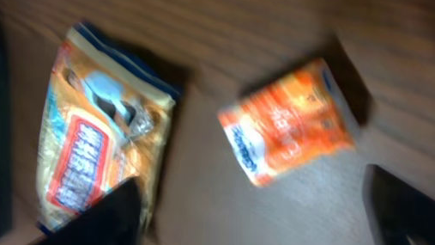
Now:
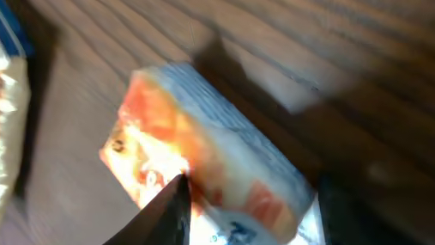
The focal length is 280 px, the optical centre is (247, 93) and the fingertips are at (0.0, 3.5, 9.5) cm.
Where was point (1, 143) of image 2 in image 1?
[150, 170]
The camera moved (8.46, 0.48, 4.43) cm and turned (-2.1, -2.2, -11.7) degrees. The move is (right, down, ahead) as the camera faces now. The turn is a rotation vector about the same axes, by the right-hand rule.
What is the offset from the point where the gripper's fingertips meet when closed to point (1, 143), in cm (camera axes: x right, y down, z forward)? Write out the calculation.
In image 1: (150, 170)
Lens distortion: small
With the camera's turn undone = (150, 170) rotated by (2.1, 2.2, 11.7) degrees = (150, 139)
Parallax in x = 150 - 1 = 149 px
Pixels from centre = 150 - 247 = -97 px
Depth = (focal length * move right - pixels from centre * move ahead) / parallax = (280 * 8.46 - (-97) * 4.43) / 149 = (2368.8 - (-429.71)) / 149 = 2798.51 / 149 = 18.8 cm
Right of the camera ~ -16.8 cm
Down from the camera ~ 3.4 cm
Offset = (right, down, depth) - fingertips = (-16.8, 3.4, 18.8) - (0.0, 3.5, 9.5) = (-16.8, -0.1, 9.3) cm
Between the fingers? no
